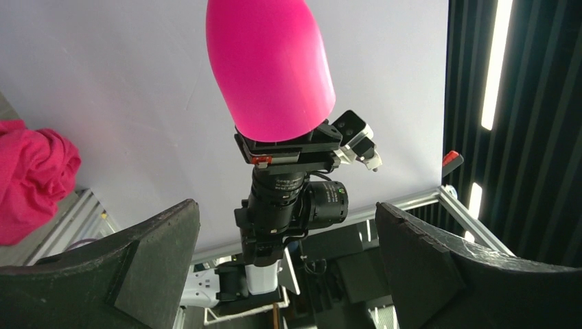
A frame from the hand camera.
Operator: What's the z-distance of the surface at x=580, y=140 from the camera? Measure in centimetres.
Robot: Roughly 151.0 centimetres.
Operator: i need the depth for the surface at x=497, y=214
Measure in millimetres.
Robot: Roughly 2347 millimetres.
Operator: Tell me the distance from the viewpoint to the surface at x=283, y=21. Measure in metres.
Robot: Roughly 0.174 metres.
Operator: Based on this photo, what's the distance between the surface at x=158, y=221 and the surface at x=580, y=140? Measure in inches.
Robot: Roughly 82.2 inches.
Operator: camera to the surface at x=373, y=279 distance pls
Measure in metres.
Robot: Roughly 3.331 metres.
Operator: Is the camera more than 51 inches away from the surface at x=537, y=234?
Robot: Yes.
